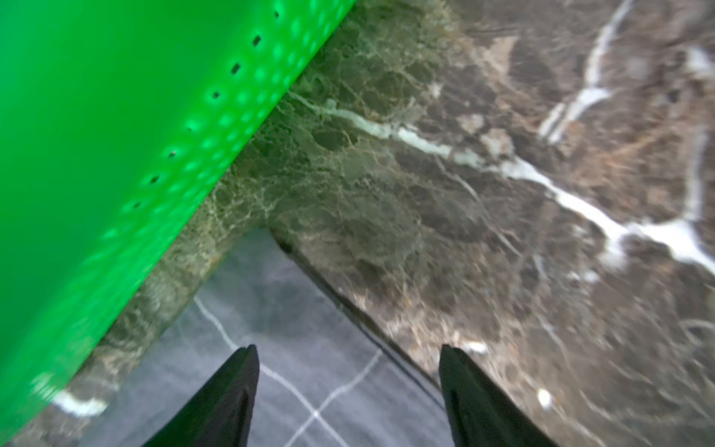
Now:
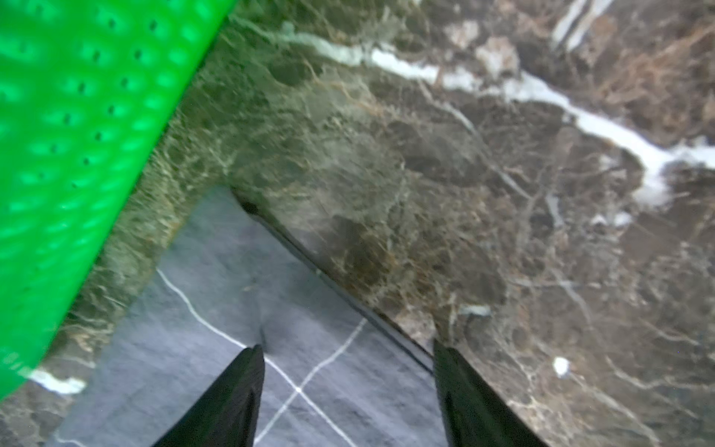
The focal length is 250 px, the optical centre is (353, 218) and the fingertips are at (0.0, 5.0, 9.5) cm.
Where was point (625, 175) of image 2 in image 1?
[593, 242]
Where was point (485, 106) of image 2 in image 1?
[486, 180]
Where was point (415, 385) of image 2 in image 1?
[421, 410]
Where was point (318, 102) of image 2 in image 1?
[352, 165]
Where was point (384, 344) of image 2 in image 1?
[396, 373]
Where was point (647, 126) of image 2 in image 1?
[608, 205]
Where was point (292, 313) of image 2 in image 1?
[316, 343]
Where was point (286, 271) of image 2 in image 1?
[314, 305]
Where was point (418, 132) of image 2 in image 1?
[433, 195]
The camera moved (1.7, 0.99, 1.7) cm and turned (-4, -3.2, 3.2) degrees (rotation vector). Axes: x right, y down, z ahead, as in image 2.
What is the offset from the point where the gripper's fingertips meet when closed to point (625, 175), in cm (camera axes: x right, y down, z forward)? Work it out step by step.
Same point in image 1: (593, 242)
Lens distortion: small, but non-square pixels can throw off triangulation
Depth ≈ 8.4 cm
Right of the camera = (x - centre x) × depth / focal length = (625 - 353) × 8.4 / 250 = 9.1 cm
Down from the camera = (y - centre y) × depth / focal length = (175 - 218) × 8.4 / 250 = -1.4 cm
Offset = (right, down, depth) - fingertips = (9.1, -1.4, 8.4) - (0.0, 5.0, 9.5) = (9.1, -6.4, -1.1) cm
Between the fingers? no
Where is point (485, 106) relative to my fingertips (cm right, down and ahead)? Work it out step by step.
Same point in image 1: (486, 180)
Lens distortion: small, but non-square pixels can throw off triangulation
Depth ≈ 8.6 cm
Right of the camera ≈ 4.6 cm
Down from the camera ≈ -3.6 cm
Offset = (right, down, depth) - fingertips = (4.6, -3.6, 8.6) - (0.0, 5.0, 9.5) = (4.6, -8.6, -0.9) cm
Between the fingers? no
